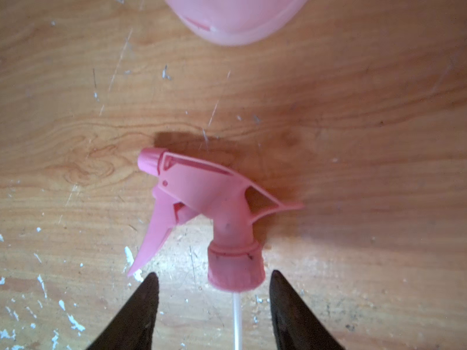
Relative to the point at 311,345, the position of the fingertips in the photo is higher.
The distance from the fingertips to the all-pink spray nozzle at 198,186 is 4 cm.
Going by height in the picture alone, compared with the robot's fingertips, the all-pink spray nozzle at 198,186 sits higher.
